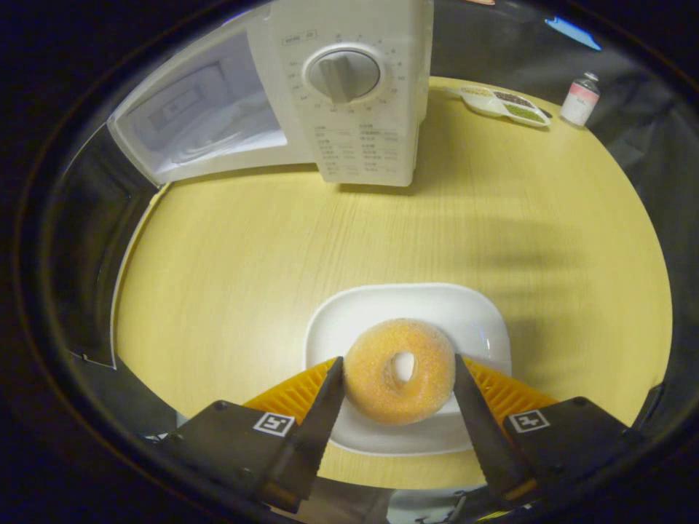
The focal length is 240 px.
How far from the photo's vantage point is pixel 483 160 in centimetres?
20.2

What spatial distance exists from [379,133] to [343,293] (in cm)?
12.9

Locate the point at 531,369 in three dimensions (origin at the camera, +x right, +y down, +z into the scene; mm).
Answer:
(128, 91, 114)

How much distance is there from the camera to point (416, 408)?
0.099m

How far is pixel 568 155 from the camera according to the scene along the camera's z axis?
0.185 metres

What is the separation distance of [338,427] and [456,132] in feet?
1.194

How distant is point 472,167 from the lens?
7.84 inches

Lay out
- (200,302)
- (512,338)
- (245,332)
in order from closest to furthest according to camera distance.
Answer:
(512,338), (245,332), (200,302)

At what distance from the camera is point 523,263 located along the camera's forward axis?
149 millimetres

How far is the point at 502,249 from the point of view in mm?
158

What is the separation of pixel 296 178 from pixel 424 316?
0.202 meters

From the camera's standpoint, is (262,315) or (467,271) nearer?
(467,271)

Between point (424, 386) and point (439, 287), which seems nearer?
point (424, 386)

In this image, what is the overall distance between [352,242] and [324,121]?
10.9 centimetres

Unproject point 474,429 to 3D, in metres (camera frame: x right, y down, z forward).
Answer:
(0.051, 0.087, 0.068)

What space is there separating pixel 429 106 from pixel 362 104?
0.248m

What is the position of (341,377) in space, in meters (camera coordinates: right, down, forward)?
(-0.008, 0.078, 0.124)

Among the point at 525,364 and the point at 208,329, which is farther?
the point at 208,329

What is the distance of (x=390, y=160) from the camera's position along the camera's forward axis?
6.24 inches

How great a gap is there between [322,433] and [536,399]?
102mm

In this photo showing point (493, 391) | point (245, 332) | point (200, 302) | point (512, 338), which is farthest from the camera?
point (200, 302)

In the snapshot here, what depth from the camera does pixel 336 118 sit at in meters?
0.128

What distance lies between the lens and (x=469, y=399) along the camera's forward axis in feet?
0.287
